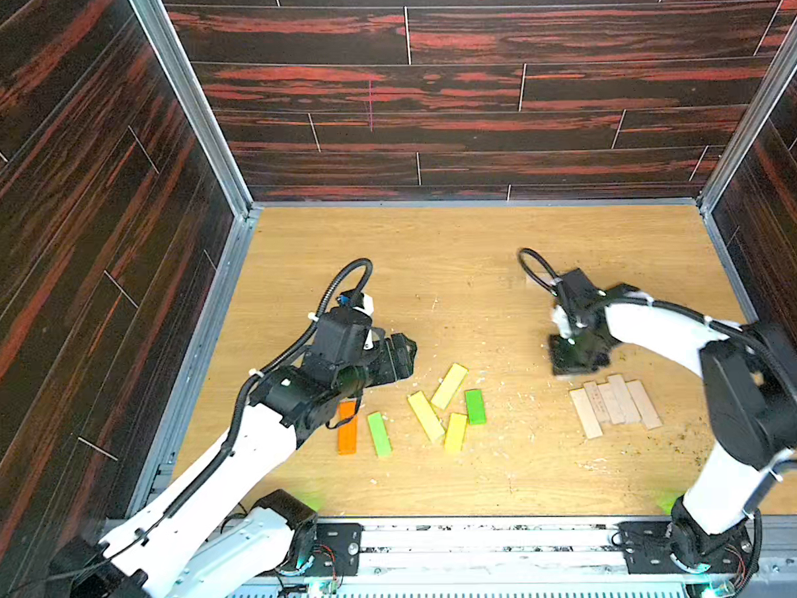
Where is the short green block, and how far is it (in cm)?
(476, 413), 88.4 cm
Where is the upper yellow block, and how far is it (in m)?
(446, 390), 0.908 m
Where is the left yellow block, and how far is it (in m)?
(435, 431), 0.859 m
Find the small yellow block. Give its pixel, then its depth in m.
(457, 421), 0.865 m
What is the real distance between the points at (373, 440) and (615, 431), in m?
0.43
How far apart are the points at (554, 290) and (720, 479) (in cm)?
34.3
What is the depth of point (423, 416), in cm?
87.4
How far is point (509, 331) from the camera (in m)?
0.99
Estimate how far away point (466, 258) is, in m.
1.11
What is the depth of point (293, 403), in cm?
54.0
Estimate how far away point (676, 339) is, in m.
0.57
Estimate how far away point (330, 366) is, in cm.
59.3
